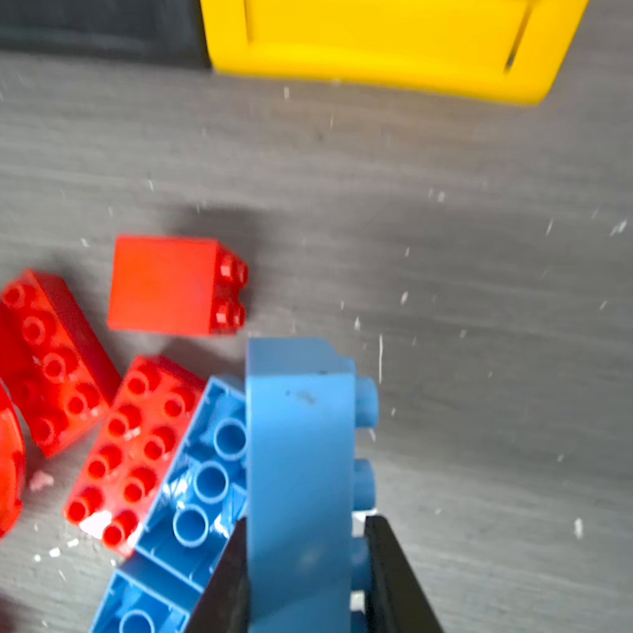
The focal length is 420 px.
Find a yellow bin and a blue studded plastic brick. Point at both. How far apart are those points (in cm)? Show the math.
Yellow bin: pixel (308, 23), depth ≈ 13.7 cm
Blue studded plastic brick: pixel (312, 400), depth ≈ 7.1 cm
Difference in the image plane ≈ 10.1 cm
Depth difference = 13.7 − 7.1 = 6.6 cm
Straight-line distance = √(difference in the image plane² + depth difference²) = √(10.1² + 6.6²) = 12.1 cm
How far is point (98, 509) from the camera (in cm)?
15.7
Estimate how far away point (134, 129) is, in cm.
18.7
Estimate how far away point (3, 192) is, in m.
0.19
